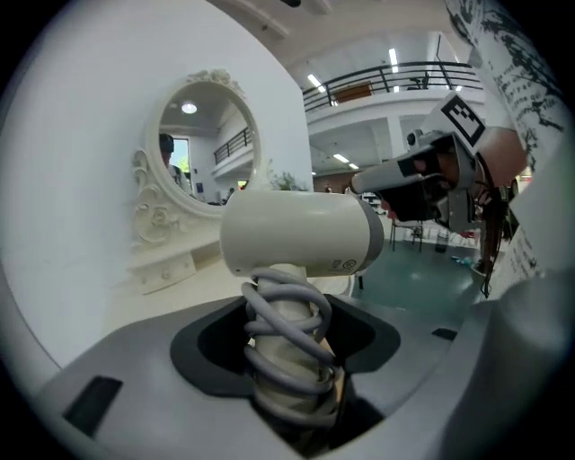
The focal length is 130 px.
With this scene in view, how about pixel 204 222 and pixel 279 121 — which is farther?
pixel 279 121

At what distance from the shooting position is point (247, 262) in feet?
0.279

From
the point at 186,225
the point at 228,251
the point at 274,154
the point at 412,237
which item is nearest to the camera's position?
the point at 228,251

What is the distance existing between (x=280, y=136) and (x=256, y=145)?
0.239 metres

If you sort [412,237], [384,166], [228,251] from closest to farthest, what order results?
1. [228,251]
2. [384,166]
3. [412,237]

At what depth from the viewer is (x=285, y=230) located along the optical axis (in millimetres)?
82

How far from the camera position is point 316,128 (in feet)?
8.356

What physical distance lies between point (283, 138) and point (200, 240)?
777 millimetres

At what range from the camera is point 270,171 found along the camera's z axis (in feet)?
2.309

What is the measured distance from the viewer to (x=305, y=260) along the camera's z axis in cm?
8.5

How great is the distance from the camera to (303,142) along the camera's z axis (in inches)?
39.59

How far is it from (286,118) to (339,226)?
107.1cm

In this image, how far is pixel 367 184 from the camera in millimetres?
137

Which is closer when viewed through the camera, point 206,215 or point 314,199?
point 314,199

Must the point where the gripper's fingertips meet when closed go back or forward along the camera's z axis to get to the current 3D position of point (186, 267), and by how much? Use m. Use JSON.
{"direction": "forward", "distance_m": 0.223}

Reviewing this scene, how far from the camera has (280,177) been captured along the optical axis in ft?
2.380

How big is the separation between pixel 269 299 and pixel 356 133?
370.1cm

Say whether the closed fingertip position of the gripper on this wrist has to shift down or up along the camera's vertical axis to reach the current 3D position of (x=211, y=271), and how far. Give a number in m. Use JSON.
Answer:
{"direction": "down", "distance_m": 0.076}

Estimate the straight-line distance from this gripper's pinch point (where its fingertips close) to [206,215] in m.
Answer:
0.488

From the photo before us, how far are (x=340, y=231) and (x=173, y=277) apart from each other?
0.428 m

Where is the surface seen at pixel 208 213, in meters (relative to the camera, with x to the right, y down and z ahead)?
(-0.299, -0.063, 0.475)

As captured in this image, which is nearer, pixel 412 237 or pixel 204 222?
pixel 204 222

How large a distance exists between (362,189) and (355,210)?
0.243 ft

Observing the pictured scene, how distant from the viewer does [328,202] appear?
9.2cm

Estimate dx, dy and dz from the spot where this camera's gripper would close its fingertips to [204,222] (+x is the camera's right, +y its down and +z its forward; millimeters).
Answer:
(-319, -82, 355)

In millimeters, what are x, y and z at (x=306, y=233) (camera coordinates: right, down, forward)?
(12, 2, 83)

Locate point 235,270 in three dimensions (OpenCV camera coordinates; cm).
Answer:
(-3.6, 2.9, 8.9)
